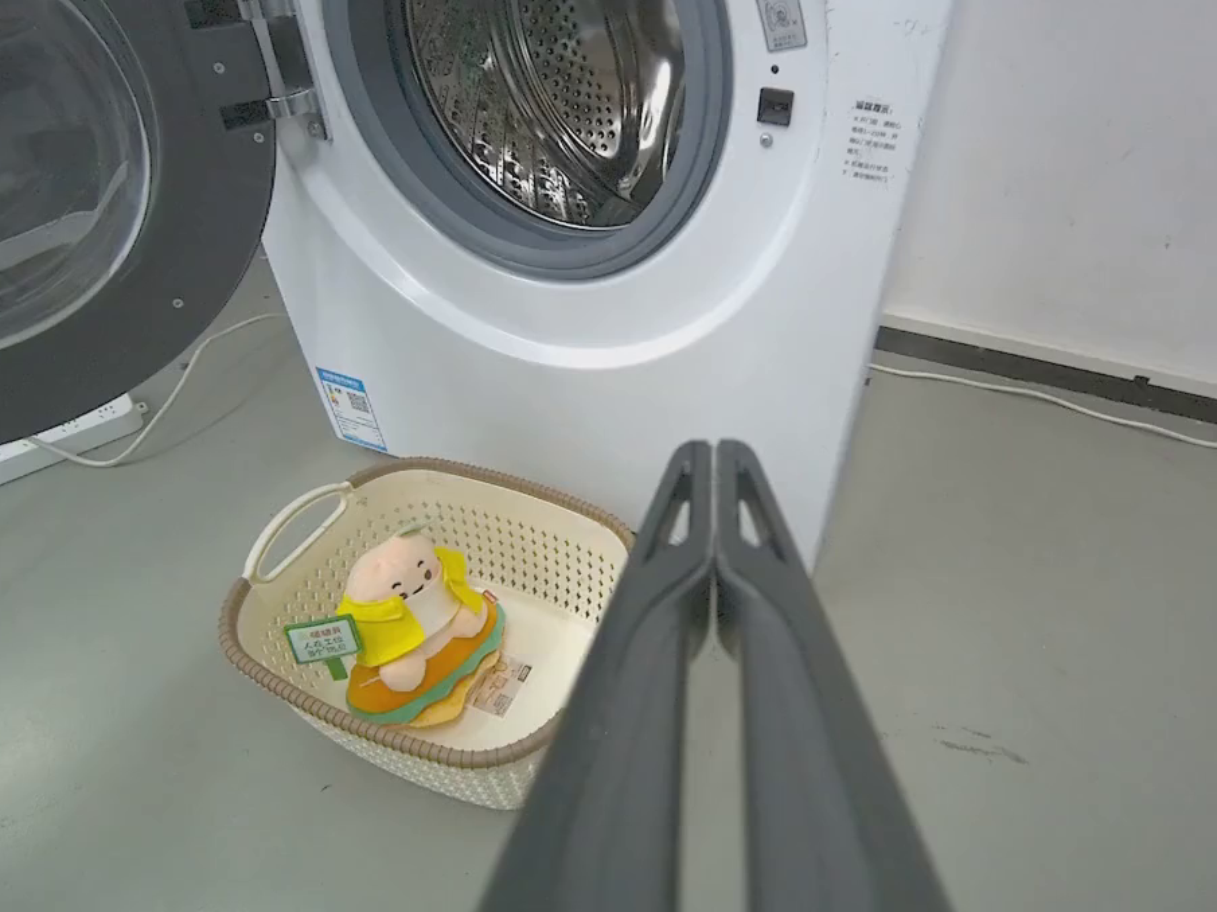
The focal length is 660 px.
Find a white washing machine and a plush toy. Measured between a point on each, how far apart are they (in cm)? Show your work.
White washing machine: at (577, 133), depth ≈ 85.9 cm
Plush toy: at (428, 624), depth ≈ 53.7 cm
Offset in the image plane ≈ 54.5 cm
Depth offset = 85.9 - 53.7 = 32.2 cm
Total distance = √(offset in the image plane² + depth offset²) = √(54.5² + 32.2²) = 63.3 cm
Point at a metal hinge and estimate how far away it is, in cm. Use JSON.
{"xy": [273, 8], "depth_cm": 50.7}
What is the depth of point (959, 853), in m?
0.524
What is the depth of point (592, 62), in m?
0.808
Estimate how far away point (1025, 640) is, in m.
0.681
